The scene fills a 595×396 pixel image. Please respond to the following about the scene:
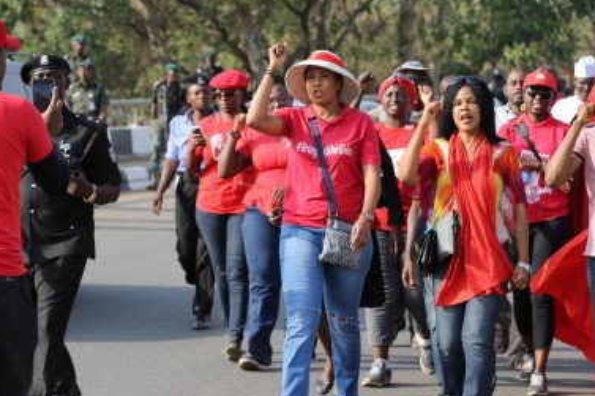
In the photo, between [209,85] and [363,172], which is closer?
[363,172]

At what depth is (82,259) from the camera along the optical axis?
8427 mm

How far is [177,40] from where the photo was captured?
44375 mm

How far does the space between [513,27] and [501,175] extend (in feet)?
85.4

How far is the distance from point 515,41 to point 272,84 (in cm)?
2675

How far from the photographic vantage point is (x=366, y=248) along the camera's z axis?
8.78 m

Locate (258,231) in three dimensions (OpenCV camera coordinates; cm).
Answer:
(-25, 21, 1065)

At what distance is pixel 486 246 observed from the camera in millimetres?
8591

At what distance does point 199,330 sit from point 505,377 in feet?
8.81

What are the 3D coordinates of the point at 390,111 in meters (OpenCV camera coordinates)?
(0.57, -0.53, 10.34)

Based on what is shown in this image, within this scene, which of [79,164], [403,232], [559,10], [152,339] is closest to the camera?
[79,164]

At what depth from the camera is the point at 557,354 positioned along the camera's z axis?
1170 centimetres

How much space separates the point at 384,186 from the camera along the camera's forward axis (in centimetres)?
881

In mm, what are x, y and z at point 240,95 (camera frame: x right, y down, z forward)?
(-383, -692, 11449)

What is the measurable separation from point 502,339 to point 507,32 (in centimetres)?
2424

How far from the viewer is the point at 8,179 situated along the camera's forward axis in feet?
19.6

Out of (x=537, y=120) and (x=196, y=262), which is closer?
(x=537, y=120)

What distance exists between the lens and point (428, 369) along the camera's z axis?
35.0 feet

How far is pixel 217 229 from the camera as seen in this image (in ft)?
38.3

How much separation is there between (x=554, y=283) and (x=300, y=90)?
1.87 metres

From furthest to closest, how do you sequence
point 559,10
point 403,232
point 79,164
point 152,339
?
point 559,10 → point 152,339 → point 403,232 → point 79,164

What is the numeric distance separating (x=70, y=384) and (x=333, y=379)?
5.92ft
